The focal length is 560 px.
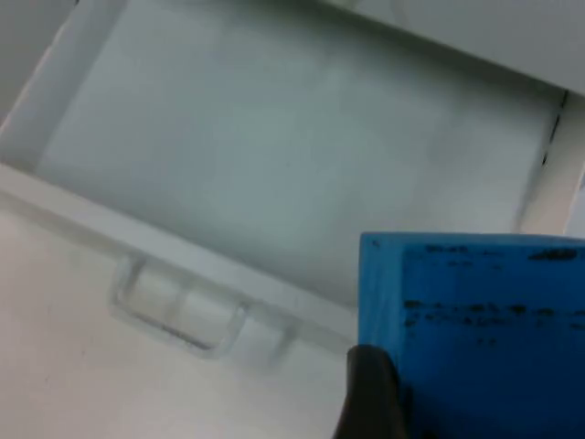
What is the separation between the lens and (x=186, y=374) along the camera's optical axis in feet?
0.996

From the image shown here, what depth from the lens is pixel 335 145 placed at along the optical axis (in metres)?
0.351

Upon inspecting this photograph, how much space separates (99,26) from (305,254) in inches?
7.72

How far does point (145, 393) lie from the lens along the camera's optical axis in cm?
30.0

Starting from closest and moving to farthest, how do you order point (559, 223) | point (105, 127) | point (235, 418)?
1. point (235, 418)
2. point (559, 223)
3. point (105, 127)

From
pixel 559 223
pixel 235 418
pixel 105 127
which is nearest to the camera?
pixel 235 418

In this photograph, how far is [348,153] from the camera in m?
0.351

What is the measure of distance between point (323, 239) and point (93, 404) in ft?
0.512

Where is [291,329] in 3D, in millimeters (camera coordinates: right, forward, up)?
(0, 313, -53)

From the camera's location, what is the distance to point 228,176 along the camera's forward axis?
1.139 ft

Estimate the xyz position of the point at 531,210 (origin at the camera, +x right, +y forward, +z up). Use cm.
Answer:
(14.3, 33.4, 1.5)

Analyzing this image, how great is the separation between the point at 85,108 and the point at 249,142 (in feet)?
0.371

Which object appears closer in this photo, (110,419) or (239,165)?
(110,419)

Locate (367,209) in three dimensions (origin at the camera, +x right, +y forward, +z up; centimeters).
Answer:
(4.7, 34.1, 1.6)

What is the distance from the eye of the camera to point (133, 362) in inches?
12.05

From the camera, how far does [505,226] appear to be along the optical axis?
0.332 metres

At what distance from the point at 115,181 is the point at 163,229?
0.047m

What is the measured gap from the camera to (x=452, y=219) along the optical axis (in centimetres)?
33.5

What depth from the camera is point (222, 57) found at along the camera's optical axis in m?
0.359

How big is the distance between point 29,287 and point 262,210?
0.141 metres

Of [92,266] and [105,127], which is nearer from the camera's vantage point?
[92,266]

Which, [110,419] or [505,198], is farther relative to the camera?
[505,198]

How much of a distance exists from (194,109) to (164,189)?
0.057 m
